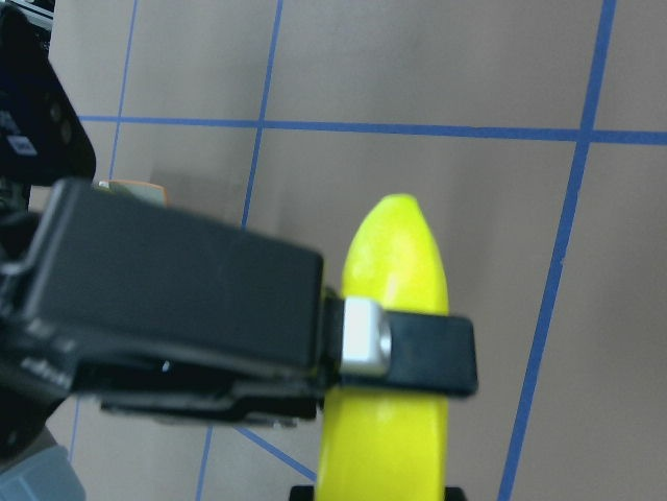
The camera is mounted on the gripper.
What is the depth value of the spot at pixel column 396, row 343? It's about 14.3 cm away.
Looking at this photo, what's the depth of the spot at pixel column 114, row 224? Estimated at 11.3 cm.
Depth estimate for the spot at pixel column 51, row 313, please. That's 10.5 cm.
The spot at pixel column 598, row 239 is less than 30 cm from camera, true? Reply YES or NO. NO
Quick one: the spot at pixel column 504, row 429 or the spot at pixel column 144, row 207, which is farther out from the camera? the spot at pixel column 504, row 429
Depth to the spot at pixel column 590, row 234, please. Estimated at 38.4 cm.
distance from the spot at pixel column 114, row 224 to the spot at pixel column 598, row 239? 37.3 cm
